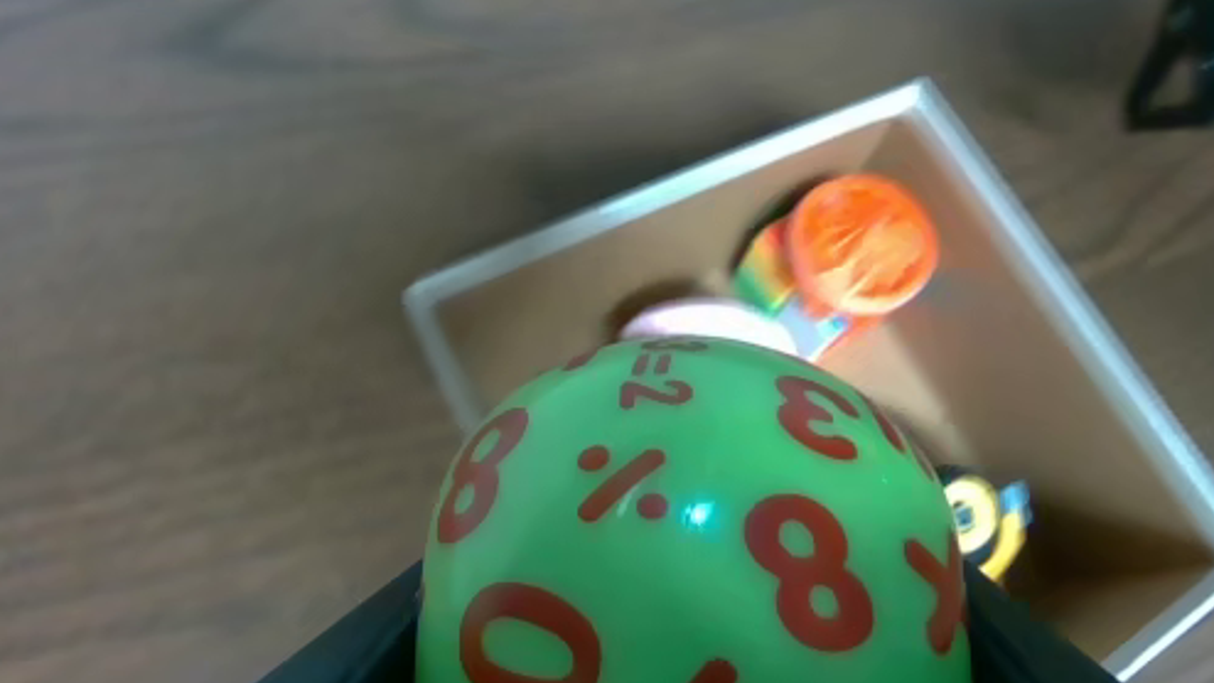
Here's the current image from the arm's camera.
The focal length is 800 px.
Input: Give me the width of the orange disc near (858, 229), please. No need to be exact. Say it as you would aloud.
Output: five centimetres
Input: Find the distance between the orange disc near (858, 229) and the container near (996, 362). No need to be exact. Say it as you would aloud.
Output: seven centimetres
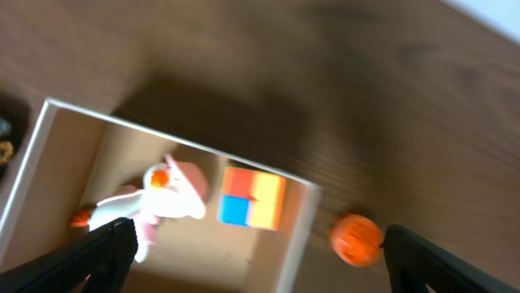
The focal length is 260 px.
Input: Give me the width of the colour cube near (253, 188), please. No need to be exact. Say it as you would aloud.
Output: five centimetres
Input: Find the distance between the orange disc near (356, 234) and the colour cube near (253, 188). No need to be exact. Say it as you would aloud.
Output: fourteen centimetres
